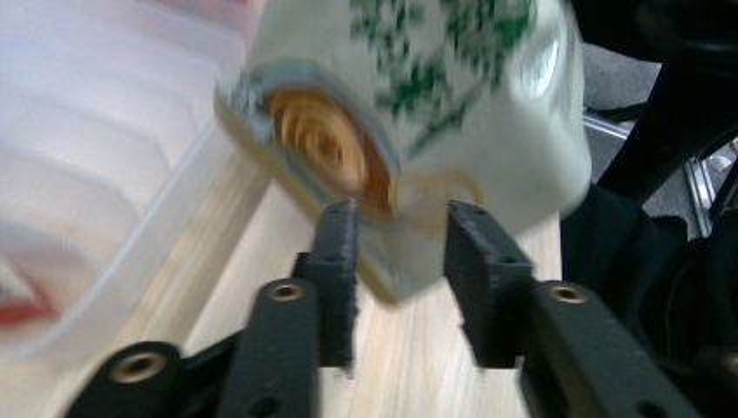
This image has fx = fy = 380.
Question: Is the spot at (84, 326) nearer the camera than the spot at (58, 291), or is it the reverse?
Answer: The spot at (84, 326) sits closer.

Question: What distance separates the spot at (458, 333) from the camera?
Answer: Close to 0.198 m.

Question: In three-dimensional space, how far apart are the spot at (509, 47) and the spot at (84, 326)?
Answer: The distance is about 0.177 m.

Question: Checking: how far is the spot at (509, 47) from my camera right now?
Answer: Estimated at 0.119 m.

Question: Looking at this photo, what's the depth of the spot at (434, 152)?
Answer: Depth: 0.135 m.

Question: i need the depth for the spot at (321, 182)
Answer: Its depth is about 0.143 m.

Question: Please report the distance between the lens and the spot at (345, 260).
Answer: About 0.080 m.

